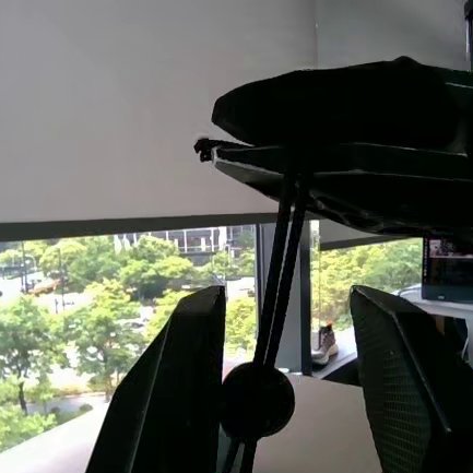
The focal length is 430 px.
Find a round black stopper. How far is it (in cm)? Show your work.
Pixel: (259, 393)
Opposite edges: (256, 439), (260, 365)
Apparent span = sqrt((260 - 256)**2 + (439 - 365)**2) = 74 px
Real span ~ 1.6 cm
Depth = focal length * real span / apparent span = 430 * 1.6 / 74 = 9.3 cm
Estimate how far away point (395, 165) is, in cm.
9.8
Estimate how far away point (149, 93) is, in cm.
61.9
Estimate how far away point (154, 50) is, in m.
0.623
